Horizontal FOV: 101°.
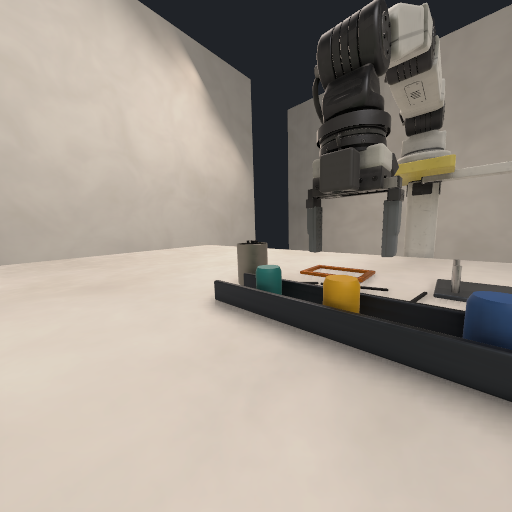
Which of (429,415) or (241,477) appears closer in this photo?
(241,477)

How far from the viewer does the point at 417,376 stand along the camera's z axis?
0.170 meters

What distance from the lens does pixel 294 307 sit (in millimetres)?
253

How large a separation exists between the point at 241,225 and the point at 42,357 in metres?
2.583

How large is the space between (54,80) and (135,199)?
2.795ft

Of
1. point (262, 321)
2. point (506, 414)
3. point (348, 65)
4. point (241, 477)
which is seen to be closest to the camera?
point (241, 477)

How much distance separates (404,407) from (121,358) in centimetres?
24.1

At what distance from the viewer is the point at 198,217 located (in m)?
2.272

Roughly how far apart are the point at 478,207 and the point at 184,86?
3.163 meters

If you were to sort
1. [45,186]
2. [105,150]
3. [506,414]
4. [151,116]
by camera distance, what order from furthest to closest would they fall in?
[151,116]
[105,150]
[45,186]
[506,414]

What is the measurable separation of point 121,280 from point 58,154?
1.557 meters

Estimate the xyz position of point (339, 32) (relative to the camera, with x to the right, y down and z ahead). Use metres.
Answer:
(0.076, -0.204, 0.193)

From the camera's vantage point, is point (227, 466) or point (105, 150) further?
point (105, 150)

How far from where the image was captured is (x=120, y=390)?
0.165 meters

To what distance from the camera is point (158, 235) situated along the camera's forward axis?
1974mm

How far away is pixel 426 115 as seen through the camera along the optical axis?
609 millimetres

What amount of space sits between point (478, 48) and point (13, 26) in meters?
3.684

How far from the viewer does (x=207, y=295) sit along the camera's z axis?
392 millimetres

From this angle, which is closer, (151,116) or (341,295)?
(341,295)

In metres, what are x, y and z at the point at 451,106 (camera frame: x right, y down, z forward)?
(2.008, -1.536, 2.165)

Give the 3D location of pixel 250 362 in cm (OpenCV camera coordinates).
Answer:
(-0.5, 9.8, 19.4)

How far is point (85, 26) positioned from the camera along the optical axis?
149.6cm

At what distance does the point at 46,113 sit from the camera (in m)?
1.386
